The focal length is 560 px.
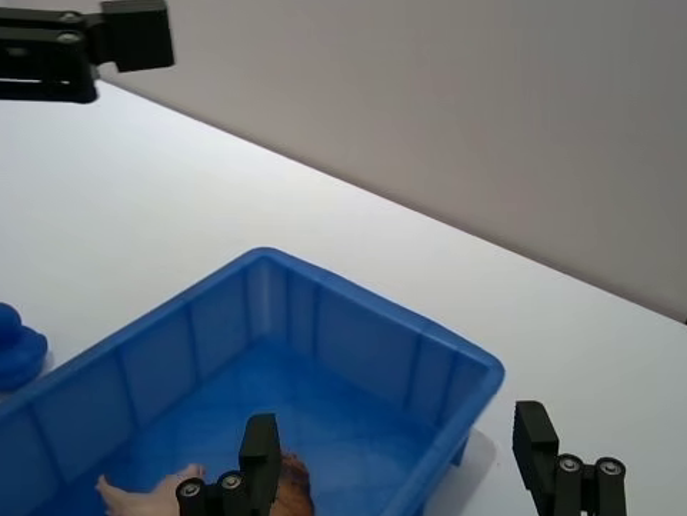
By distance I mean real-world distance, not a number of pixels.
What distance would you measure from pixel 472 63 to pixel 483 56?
12 millimetres

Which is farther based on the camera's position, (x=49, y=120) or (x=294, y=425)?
(x=49, y=120)

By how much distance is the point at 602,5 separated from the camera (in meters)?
0.393

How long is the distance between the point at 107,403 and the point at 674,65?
0.418 metres

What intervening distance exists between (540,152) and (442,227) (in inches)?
4.52

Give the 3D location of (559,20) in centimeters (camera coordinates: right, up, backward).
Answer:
(16.1, 17.7, -41.5)

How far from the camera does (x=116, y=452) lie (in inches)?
12.24

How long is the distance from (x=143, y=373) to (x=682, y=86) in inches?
15.64

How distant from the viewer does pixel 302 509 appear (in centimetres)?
26.2

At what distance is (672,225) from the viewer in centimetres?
42.3

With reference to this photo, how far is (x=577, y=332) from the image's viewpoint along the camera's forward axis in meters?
0.425

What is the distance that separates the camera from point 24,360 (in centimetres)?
35.0

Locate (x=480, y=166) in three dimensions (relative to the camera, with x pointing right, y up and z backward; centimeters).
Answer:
(12.5, 8.3, -50.7)

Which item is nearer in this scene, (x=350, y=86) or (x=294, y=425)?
(x=294, y=425)

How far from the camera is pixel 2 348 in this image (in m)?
0.348

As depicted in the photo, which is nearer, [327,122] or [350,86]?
[350,86]

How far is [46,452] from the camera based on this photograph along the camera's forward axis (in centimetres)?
27.5
